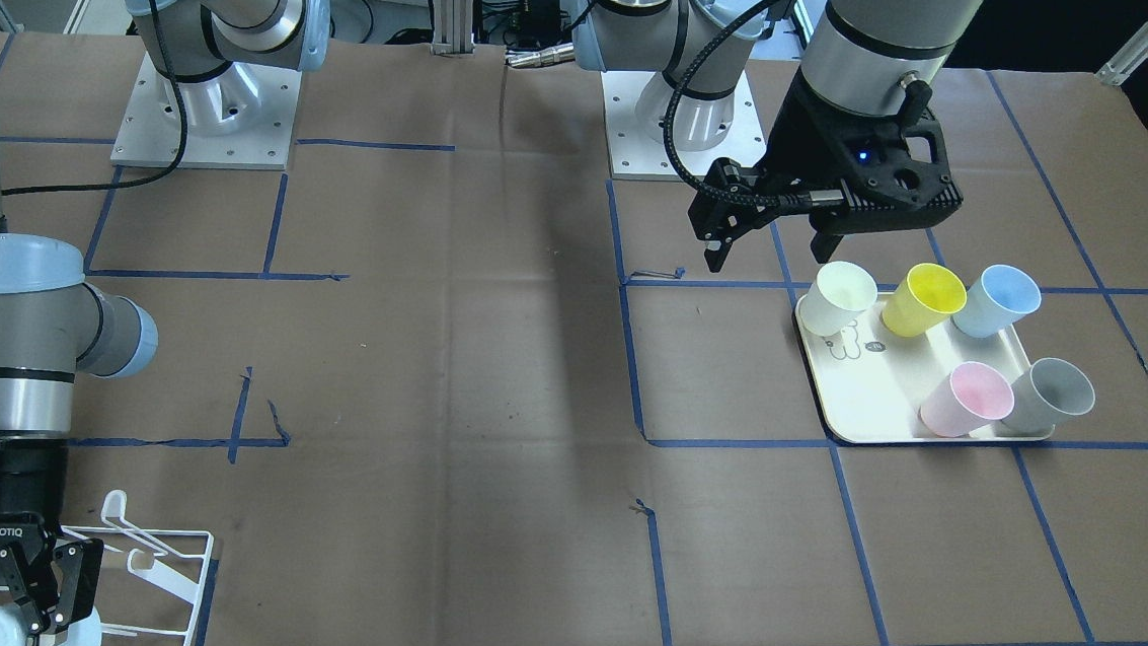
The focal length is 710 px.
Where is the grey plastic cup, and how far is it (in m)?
(1050, 390), 0.879 m
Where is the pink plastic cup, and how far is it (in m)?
(974, 396), 0.875 m
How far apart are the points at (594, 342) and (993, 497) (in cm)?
51.5
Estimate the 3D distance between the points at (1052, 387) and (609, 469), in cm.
56.5
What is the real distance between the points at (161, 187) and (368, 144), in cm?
30.7
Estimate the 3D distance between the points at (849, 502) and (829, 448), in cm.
6.8
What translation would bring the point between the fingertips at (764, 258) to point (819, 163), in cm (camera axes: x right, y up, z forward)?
-1.3, 4.6, -12.9
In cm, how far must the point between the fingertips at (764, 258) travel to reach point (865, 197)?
18.0
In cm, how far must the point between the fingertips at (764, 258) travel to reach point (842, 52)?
20.7
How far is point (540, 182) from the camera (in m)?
1.067
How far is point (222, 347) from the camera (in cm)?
90.4
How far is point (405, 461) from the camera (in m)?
0.837
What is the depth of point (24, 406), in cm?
51.4
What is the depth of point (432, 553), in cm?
79.0
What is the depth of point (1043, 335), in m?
0.975
